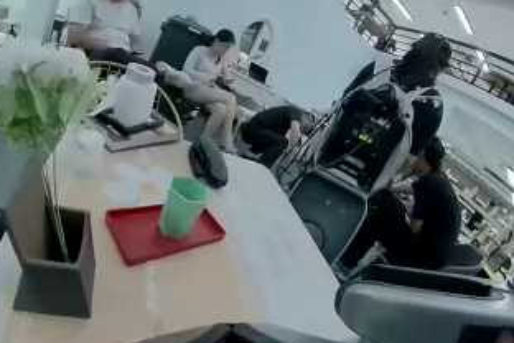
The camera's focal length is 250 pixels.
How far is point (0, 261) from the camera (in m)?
0.242
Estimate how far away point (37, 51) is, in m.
0.180
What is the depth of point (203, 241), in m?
0.420
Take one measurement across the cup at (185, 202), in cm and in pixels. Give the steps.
Real size ~ 10.5 cm
Edges: (174, 238), (194, 177)
Size in pixels = sqrt((194 - 174)**2 + (238 - 177)**2) = 64 px
